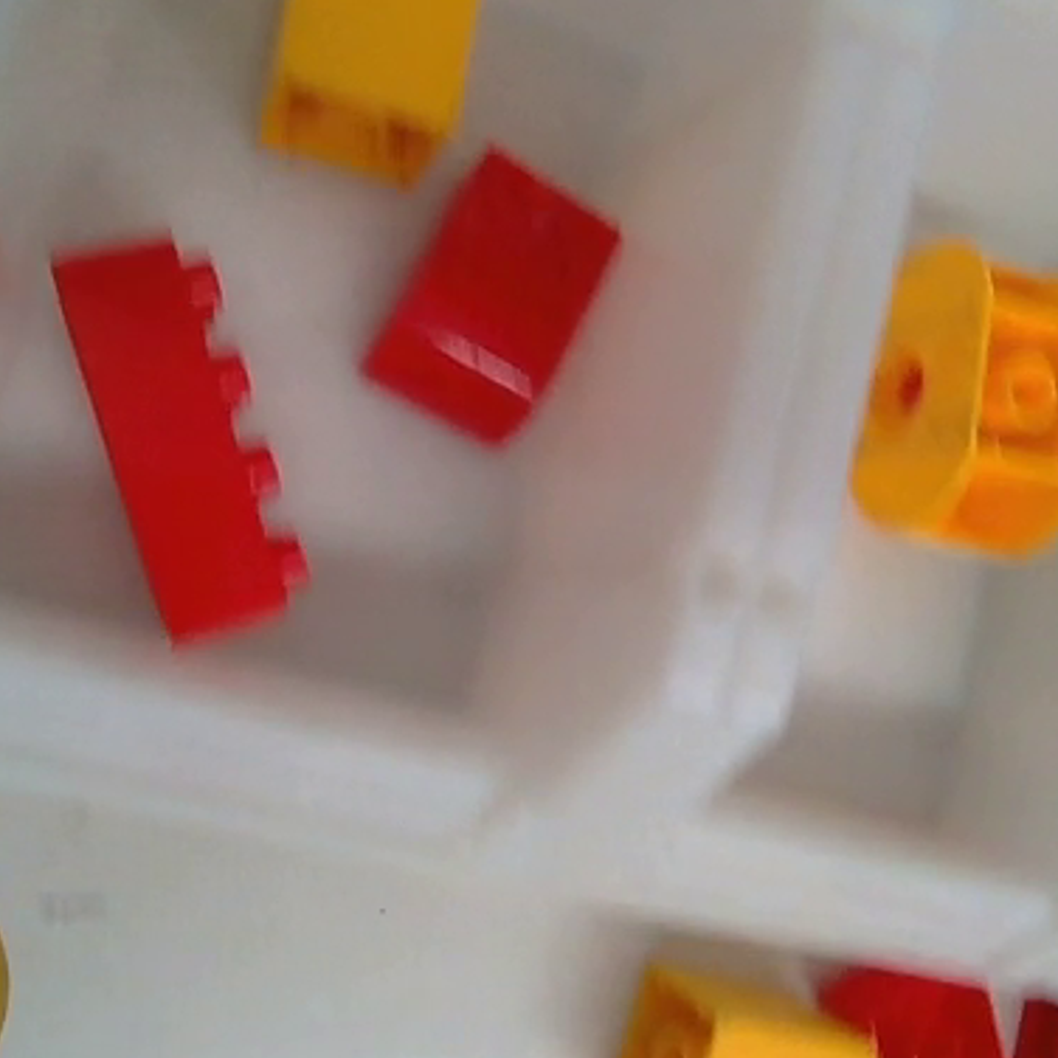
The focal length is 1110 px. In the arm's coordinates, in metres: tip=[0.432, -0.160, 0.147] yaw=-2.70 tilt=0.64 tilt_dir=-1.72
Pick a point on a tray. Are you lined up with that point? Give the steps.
Tray: pixel (195, 735)
Where the gripper would land, going straight down: (342, 783)
Gap right in the picture ≈ -0.023 m
Gap up in the picture ≈ 0.008 m
Picture right, in the arm's axes = (cos(yaw), sin(yaw)) = (cos(-2.70), sin(-2.70)) = (-0.904, -0.427)
Picture up, in the arm's axes = (-sin(yaw), cos(yaw)) = (0.427, -0.904)
Move = gap right × picture right + gap up × picture up = -0.023 × (-0.904, -0.427) + 0.008 × (0.427, -0.904) = (0.024, 0.003) m
Target = tip + move = (0.432, -0.160) + (0.024, 0.003) = (0.456, -0.157) m
Distance to move = √(0.024² + 0.003²) = 0.024 m
Lined up (within 0.02 m)? 0.024 ≥ 0.02, so no
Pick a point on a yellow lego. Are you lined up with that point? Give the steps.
Yellow lego: pixel (372, 21)
Where the gripper would land, going straight down: (342, 783)
Gap right in the picture ≈ 0.006 m
Gap up in the picture ≈ 0.127 m
Picture right, in the arm's axes = (cos(yaw), sin(yaw)) = (cos(-2.70), sin(-2.70)) = (-0.904, -0.427)
Picture up, in the arm's axes = (-sin(yaw), cos(yaw)) = (0.427, -0.904)
Move = gap right × picture right + gap up × picture up = 0.006 × (-0.904, -0.427) + 0.127 × (0.427, -0.904) = (0.049, -0.117) m
Target = tip + move = (0.432, -0.160) + (0.049, -0.117) = (0.481, -0.277) m
Distance to move = √(0.049² + (-0.117)²) = 0.127 m
Lined up (within 0.02 m)? 0.127 ≥ 0.02, so no
